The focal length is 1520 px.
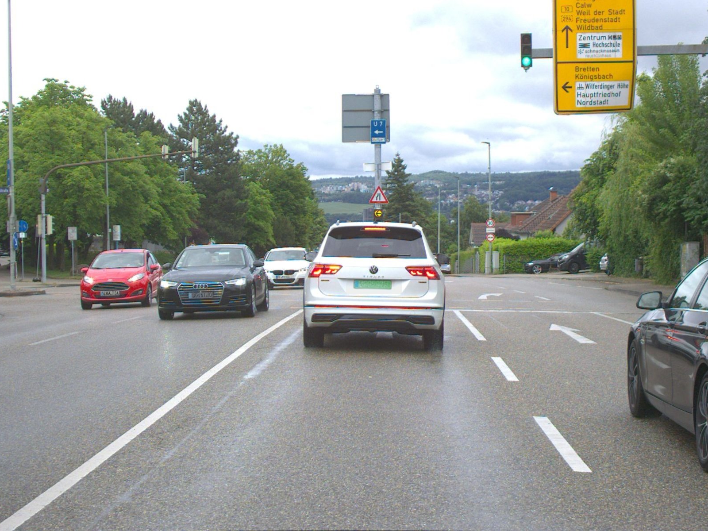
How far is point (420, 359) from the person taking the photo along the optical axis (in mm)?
18256

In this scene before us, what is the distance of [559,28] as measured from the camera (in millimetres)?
36494

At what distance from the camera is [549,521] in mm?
8180

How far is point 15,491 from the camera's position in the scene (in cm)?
910

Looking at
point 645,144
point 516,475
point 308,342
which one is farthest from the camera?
point 645,144

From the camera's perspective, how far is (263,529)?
7.96 metres

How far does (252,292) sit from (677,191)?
74.3 ft

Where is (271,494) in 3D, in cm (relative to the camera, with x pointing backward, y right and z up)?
(-887, -48, -133)

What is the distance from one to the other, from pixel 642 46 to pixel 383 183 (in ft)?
89.1

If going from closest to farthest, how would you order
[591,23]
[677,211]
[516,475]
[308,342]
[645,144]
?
1. [516,475]
2. [308,342]
3. [591,23]
4. [677,211]
5. [645,144]

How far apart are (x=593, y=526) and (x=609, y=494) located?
3.28 feet

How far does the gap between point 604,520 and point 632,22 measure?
1161 inches

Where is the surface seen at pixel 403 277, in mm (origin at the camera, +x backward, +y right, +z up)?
(-18659, 607, -149)

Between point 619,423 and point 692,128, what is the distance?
38.8 m

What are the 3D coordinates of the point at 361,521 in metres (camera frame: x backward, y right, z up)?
(-8.14, 0.04, -1.36)

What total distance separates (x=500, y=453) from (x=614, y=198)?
2048 inches

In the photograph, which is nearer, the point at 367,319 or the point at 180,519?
the point at 180,519

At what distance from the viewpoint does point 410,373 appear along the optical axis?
16.6 meters

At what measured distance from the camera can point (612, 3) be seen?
119ft

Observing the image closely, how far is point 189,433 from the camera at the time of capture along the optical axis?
11591mm

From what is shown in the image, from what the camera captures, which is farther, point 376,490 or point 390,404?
point 390,404

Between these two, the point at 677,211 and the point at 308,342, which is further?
the point at 677,211

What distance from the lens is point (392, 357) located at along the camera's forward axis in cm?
1834
